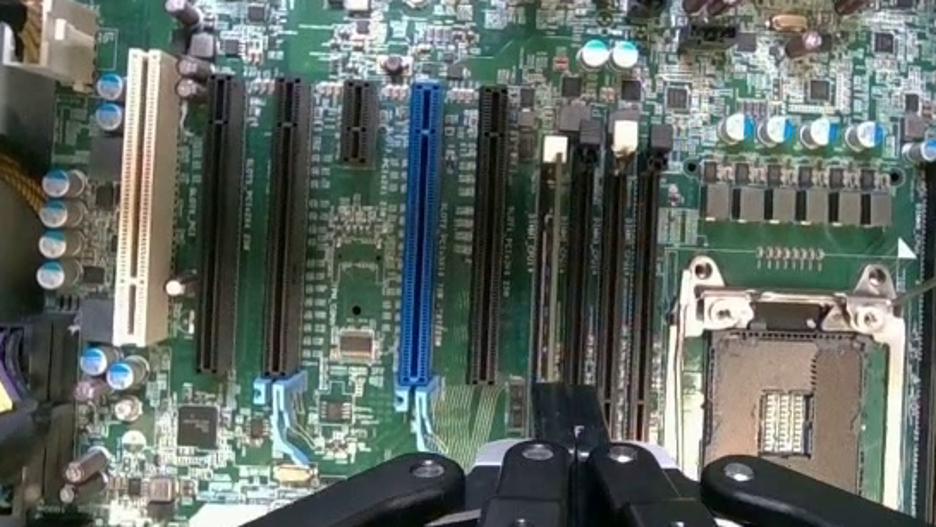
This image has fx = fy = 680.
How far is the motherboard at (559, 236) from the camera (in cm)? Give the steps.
Real size ≈ 27.2 cm
Edges: (44, 264), (930, 216)
Size in the image = √((930 − 44)² + (264 − 216)²) = 887 px
Depth = focal length × real size ÷ size in the image = 680 × 27.2 ÷ 887 = 20.9 cm
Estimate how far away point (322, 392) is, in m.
0.207
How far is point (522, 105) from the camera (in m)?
0.211
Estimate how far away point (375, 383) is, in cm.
20.8
